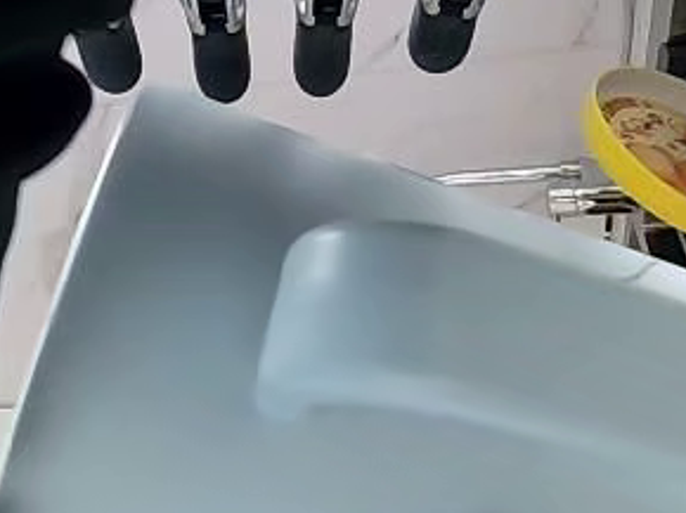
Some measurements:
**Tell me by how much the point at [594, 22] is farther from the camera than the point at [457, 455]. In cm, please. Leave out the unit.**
70.0

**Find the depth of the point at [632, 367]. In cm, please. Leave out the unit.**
11.5

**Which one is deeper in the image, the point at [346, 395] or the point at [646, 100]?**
point at [646, 100]

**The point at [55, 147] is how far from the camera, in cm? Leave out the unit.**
6.0

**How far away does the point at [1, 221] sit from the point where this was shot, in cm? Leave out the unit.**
6.0

